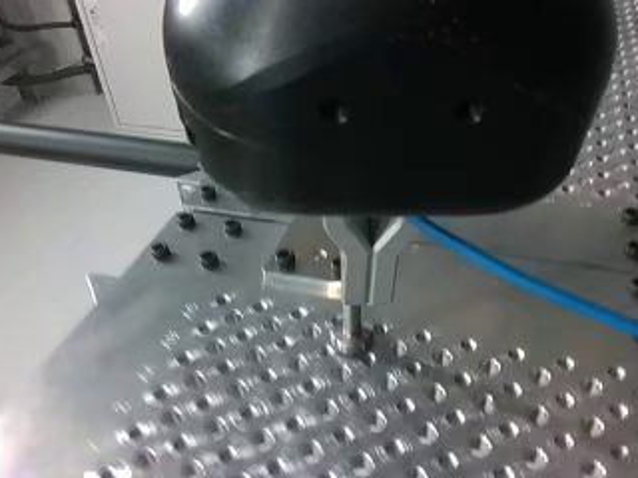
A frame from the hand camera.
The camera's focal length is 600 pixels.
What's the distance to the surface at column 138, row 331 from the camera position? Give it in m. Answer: approximately 0.289 m
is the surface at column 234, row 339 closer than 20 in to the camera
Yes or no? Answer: yes
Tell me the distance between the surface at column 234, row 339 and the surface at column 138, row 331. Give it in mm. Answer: approximately 47 mm
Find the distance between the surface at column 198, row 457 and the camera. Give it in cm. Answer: approximately 23.2 cm
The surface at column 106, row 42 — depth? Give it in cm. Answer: approximately 173.4 cm
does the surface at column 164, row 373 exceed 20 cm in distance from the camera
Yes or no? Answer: yes
